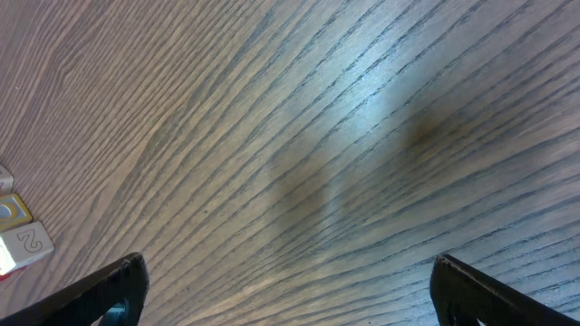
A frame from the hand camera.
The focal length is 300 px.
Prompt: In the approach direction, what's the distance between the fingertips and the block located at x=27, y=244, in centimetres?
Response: 12.4 cm

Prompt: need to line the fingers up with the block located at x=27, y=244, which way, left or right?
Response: left

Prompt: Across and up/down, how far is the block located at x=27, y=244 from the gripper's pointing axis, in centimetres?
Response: left 22.4 cm, down 9.8 cm

